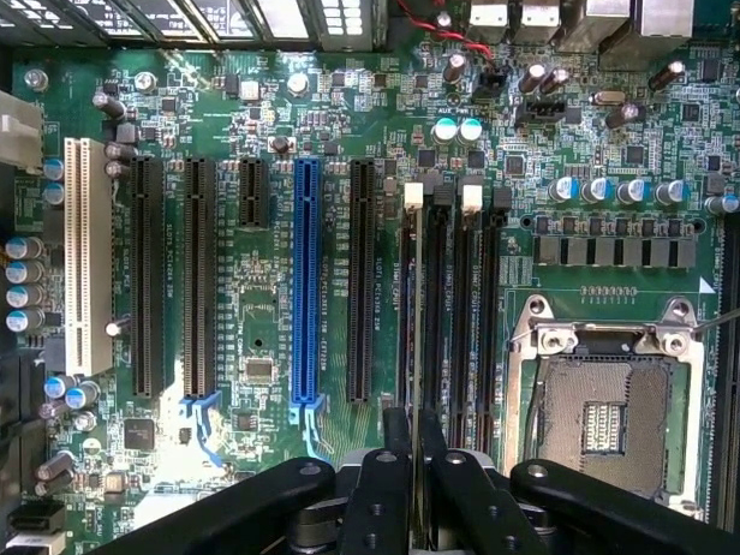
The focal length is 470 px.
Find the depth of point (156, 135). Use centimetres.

About 18.1 cm

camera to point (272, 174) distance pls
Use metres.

About 0.181 m

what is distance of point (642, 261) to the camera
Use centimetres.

About 17.5 cm

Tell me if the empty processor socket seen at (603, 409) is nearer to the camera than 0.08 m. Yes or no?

No

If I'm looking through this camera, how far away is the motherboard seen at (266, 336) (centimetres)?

About 18.4 cm

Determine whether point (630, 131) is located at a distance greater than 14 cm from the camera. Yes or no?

Yes

